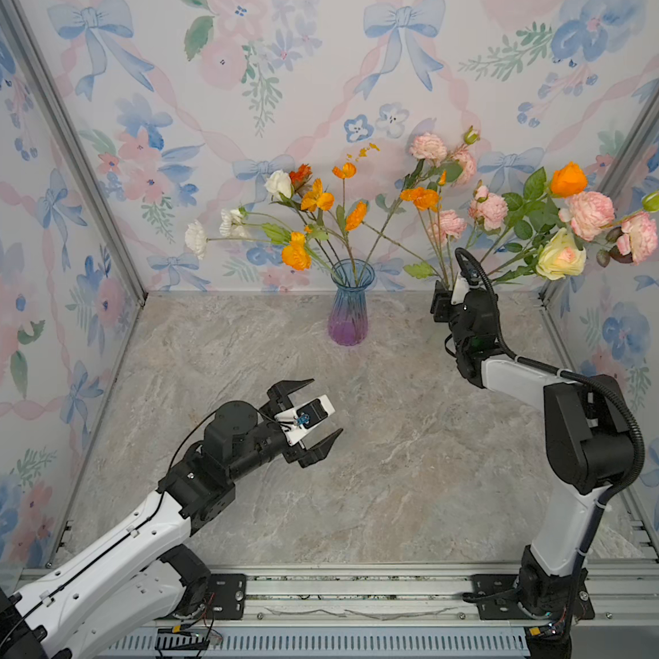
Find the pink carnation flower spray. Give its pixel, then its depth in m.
(461, 168), 0.910 m
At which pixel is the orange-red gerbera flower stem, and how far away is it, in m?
(299, 180), 0.883 m
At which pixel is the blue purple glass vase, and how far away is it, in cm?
(348, 326), 108.3 cm
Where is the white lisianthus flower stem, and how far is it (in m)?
(236, 222), 0.813 m
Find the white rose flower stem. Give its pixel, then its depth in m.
(279, 183), 0.838 m
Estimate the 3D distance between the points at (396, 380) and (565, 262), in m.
0.493
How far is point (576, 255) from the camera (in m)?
0.649
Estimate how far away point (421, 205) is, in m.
0.826
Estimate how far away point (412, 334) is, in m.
1.150
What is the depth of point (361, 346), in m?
1.120
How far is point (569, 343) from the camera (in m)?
1.187
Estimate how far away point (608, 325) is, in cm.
102.2
